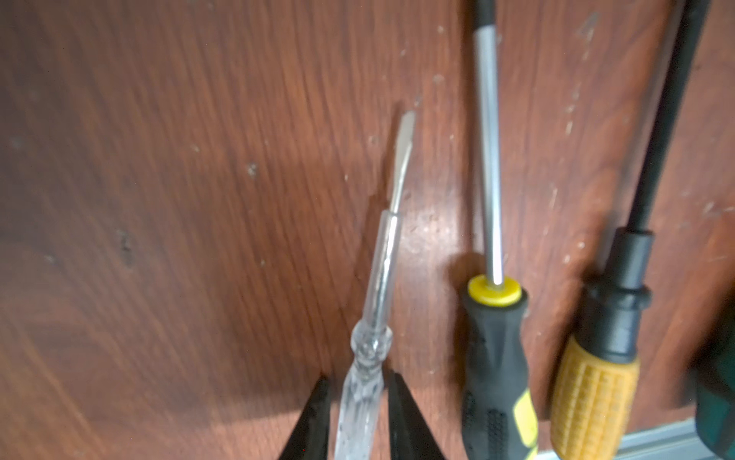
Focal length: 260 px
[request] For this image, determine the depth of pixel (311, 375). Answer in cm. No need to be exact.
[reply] Its depth is about 9cm.
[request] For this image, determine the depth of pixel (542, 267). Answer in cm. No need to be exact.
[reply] Its depth is about 9cm.
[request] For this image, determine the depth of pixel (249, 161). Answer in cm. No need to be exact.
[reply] Its depth is about 6cm.
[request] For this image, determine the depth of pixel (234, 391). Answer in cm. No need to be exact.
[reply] Its depth is about 9cm.
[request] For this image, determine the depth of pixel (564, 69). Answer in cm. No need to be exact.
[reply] Its depth is about 7cm.
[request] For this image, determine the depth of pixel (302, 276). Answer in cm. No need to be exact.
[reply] Its depth is about 8cm.
